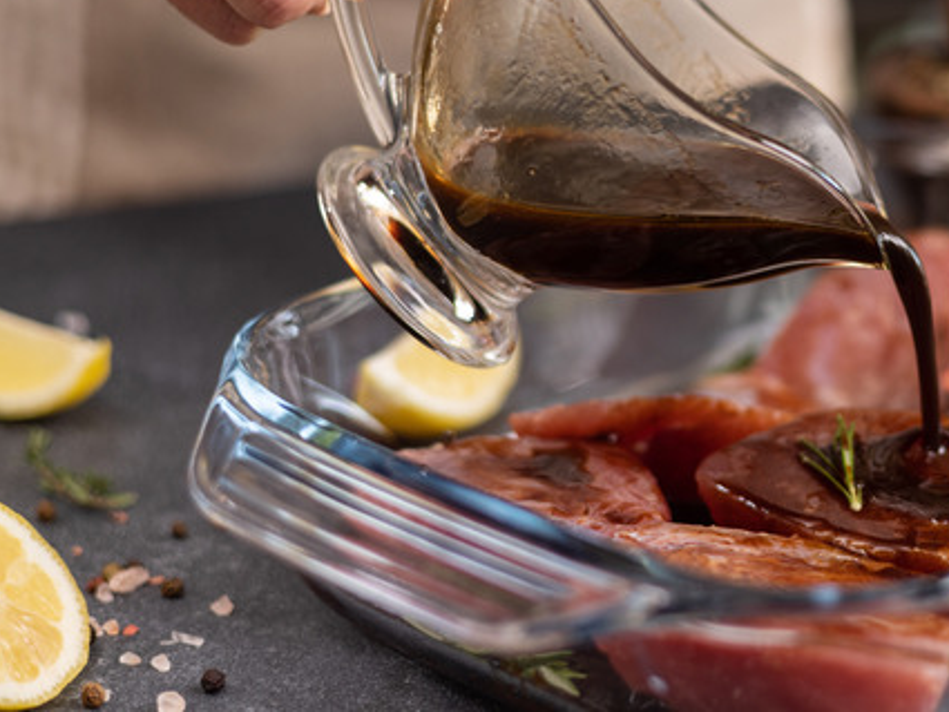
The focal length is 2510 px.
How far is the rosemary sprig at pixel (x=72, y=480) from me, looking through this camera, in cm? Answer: ~80.3 cm.
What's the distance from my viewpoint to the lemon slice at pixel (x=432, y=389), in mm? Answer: ~797 mm.
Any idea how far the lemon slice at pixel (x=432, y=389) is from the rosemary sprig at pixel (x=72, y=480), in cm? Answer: ~11.9 cm.
